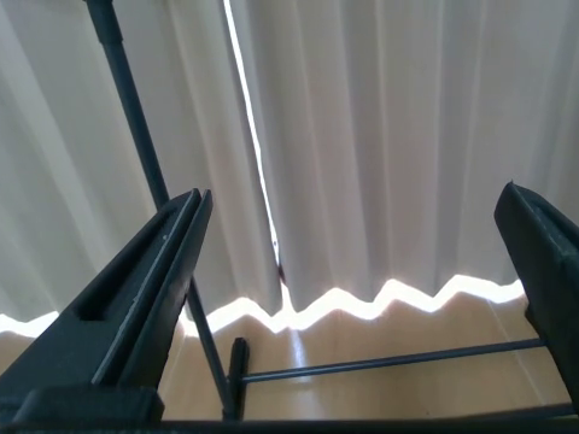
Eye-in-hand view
how far away is point 449,169 from the camera in this shot
about 84.8 centimetres
how far away is point 4,217 from the camera in this shot
about 99.4 centimetres
how far away is point 107,165 from the camera in this shot
about 91.2 centimetres
how far away is point 399,322 from the camera in this shot
about 101.3 centimetres
how far away is point 23,156 from the camera in this shot
about 93.8 centimetres
